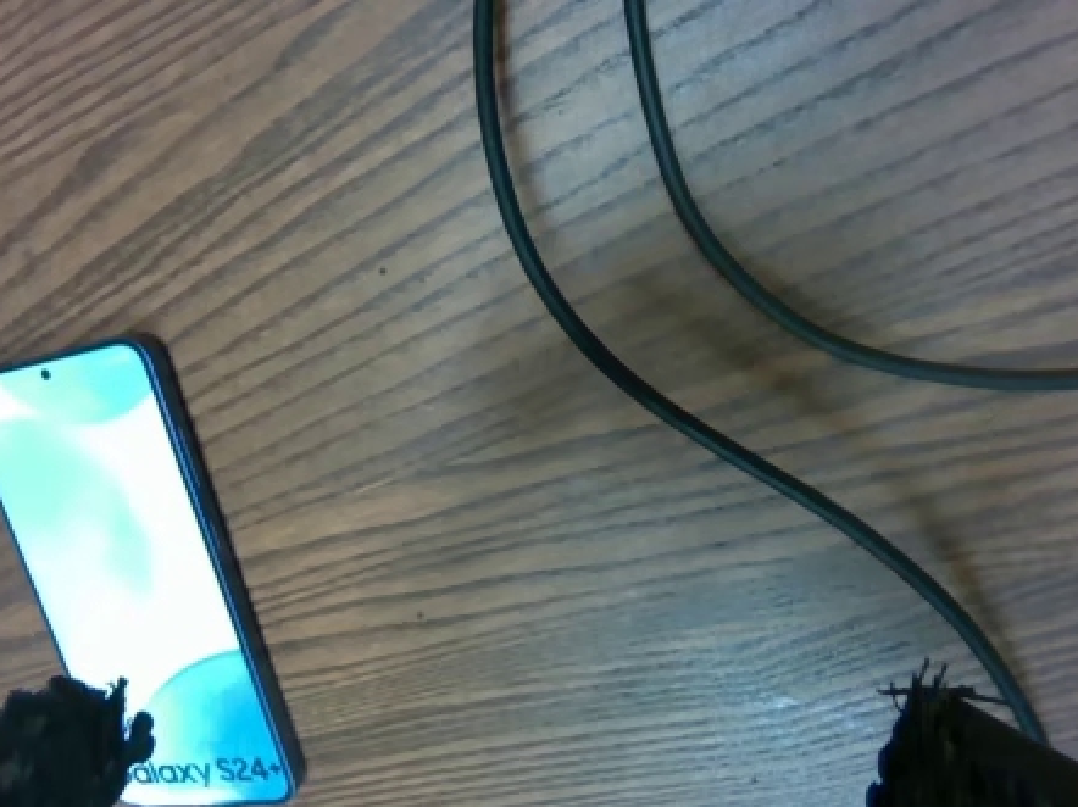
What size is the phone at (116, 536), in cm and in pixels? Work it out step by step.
Physical size ≈ 15.6 cm
Opposite edges: (55, 353), (205, 802)
Apparent size = √((205 - 55)² + (802 - 353)²) = 473 px
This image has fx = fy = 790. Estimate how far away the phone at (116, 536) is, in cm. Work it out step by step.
Distance from the camera = focal length × physical size / apparent size = 790 × 15.6 / 473 = 26.1 cm
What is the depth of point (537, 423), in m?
0.217
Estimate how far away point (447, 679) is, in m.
0.245
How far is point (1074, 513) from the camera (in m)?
0.193
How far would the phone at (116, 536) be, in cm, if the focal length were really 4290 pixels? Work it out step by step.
Distance from the camera = focal length × physical size / apparent size = 4290 × 15.6 / 473 = 141.5 cm
